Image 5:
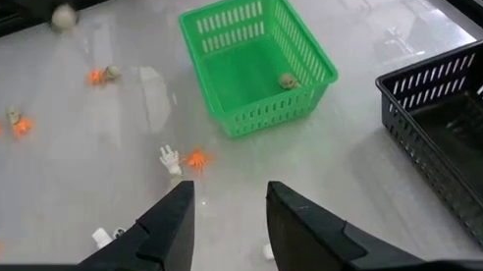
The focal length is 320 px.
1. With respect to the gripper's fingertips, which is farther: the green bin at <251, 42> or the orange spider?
green bin
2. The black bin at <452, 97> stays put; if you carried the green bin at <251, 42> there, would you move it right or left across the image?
right
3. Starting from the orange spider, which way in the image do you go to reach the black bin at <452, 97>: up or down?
up
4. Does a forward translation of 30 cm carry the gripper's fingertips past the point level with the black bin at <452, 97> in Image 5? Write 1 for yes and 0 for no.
1
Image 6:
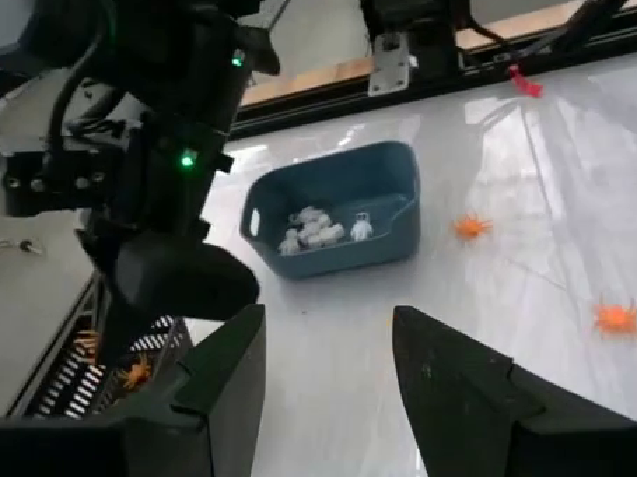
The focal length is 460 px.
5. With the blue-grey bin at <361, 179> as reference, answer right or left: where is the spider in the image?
right
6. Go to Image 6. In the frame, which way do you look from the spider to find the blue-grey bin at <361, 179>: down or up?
up
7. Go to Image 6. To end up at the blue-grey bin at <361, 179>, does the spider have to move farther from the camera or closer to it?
farther
